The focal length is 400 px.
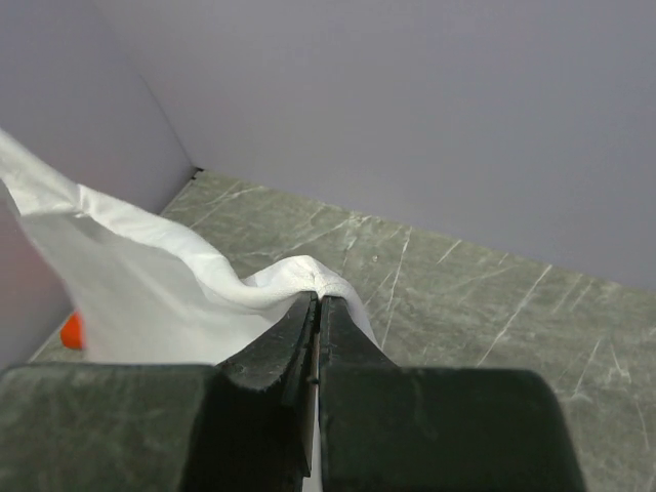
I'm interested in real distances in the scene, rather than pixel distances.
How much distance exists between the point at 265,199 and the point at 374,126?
0.340m

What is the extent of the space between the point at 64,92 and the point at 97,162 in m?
0.138

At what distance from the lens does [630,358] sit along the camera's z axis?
0.549 metres

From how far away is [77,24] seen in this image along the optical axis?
70.1 cm

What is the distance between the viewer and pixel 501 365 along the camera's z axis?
577mm

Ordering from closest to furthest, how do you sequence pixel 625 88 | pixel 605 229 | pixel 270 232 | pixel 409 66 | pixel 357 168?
1. pixel 625 88
2. pixel 409 66
3. pixel 605 229
4. pixel 357 168
5. pixel 270 232

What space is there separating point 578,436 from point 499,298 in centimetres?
21.0

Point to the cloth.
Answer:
(155, 297)

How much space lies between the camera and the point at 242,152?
85.5 cm

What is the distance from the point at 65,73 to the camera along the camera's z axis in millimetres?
704

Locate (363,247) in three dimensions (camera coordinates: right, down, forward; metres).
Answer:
(0.050, 0.006, 0.748)

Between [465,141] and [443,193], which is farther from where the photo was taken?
[443,193]

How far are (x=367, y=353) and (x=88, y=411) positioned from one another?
0.195ft

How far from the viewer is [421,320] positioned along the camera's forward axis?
641mm

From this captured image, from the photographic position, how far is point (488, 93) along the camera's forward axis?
487 mm

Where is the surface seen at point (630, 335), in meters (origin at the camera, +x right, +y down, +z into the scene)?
(0.420, 0.130, 0.567)

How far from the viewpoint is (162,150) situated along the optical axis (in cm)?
92.5

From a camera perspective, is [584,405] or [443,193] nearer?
[584,405]
